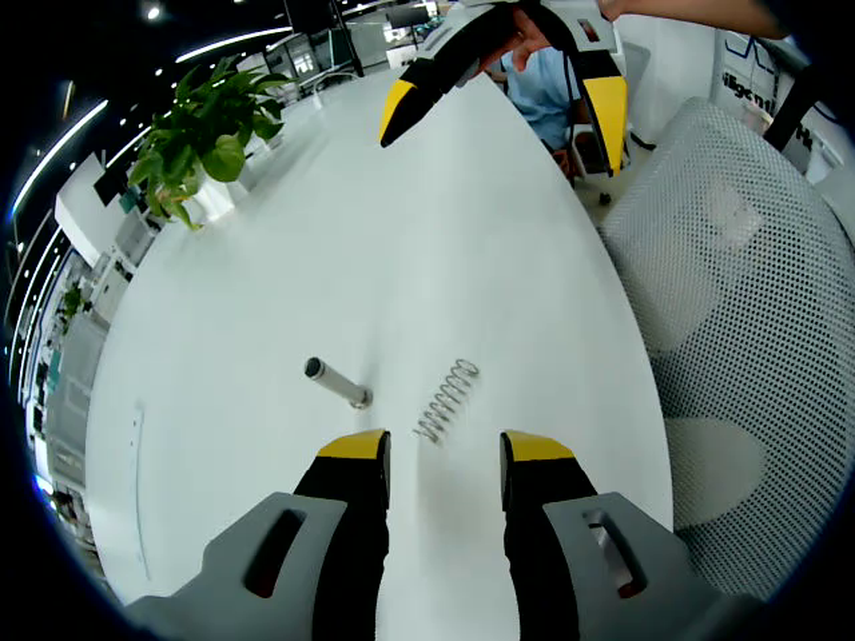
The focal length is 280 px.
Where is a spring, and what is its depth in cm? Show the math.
Pixel: (452, 393)
Edges: (425, 436), (471, 363)
Size in the image = sqrt((471 - 425)^2 + (436 - 363)^2) = 86 px
Actual size ≈ 5.3 cm
Depth = focal length * actual size / size in the image = 280 * 5.3 / 86 = 17.3 cm
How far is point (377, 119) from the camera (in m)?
0.485
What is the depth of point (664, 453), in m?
0.116
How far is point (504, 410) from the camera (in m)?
0.156
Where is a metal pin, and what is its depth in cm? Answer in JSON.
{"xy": [357, 394], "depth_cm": 16.3}
